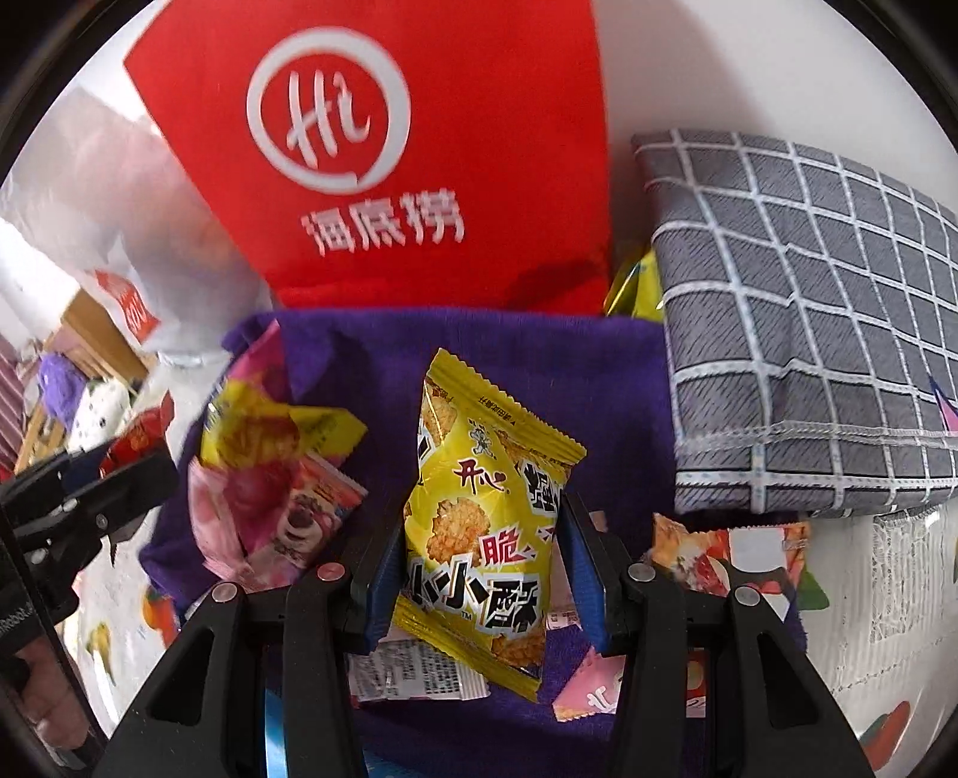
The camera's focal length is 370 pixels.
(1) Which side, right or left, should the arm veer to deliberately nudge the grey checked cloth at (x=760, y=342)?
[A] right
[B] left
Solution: A
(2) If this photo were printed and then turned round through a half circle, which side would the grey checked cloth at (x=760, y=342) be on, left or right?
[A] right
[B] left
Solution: B
